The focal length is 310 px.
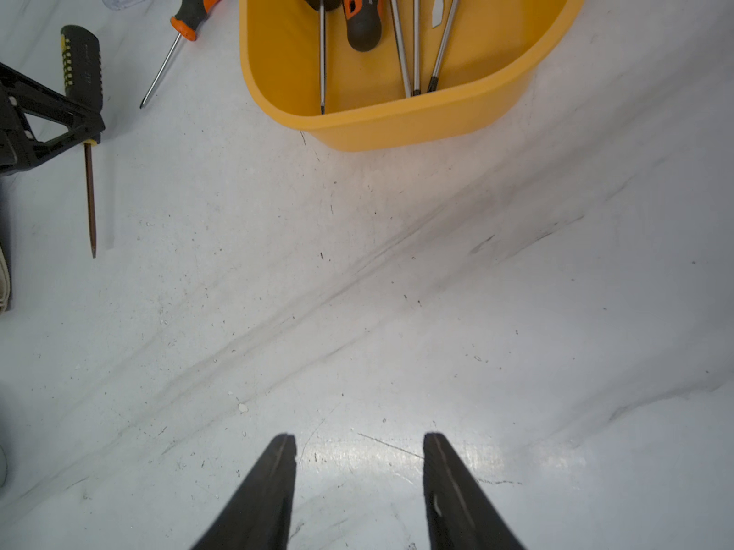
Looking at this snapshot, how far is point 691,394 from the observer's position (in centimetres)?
15.5

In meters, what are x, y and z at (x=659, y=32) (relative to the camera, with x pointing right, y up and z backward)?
(0.153, 0.119, -0.165)

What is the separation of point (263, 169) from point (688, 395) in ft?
0.939

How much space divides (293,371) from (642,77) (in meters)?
0.264

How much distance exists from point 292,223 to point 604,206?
193 millimetres

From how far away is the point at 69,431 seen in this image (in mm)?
300

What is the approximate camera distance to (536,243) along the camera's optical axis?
17.9 cm

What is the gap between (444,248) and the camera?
0.638ft

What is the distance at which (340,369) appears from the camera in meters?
0.213

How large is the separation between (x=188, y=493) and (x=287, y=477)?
0.787ft

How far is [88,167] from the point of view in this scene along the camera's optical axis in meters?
0.274

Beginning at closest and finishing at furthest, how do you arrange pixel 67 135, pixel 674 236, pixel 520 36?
pixel 674 236
pixel 520 36
pixel 67 135

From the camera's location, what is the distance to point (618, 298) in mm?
166

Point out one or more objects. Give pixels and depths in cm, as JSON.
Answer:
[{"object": "storage box", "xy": [387, 126], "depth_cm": 15.7}]

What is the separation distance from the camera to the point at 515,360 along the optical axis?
7.06 inches

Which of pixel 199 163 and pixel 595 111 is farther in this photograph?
pixel 199 163

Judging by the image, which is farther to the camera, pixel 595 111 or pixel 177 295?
pixel 177 295

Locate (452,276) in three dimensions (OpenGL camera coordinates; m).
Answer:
(0.052, -0.001, -0.192)
